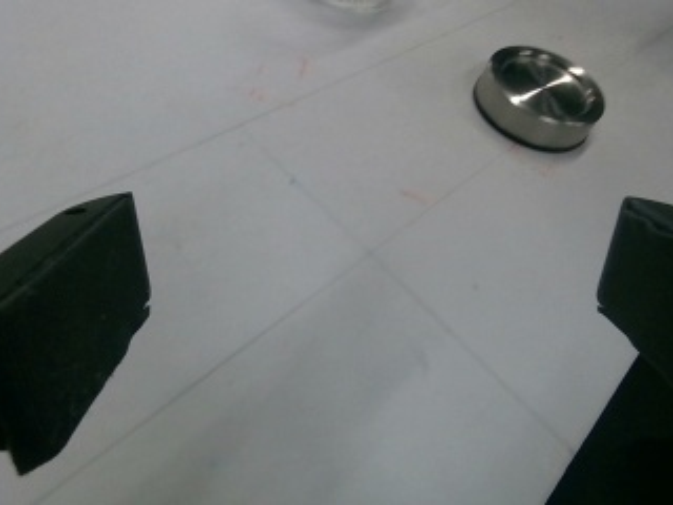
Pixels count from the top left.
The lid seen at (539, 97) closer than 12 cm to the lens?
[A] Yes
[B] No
B
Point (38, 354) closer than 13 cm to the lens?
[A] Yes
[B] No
A
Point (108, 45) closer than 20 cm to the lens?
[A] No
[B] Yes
A
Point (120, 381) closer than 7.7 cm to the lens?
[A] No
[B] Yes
A
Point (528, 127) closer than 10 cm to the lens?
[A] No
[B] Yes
A
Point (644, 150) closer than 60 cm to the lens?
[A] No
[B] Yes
B
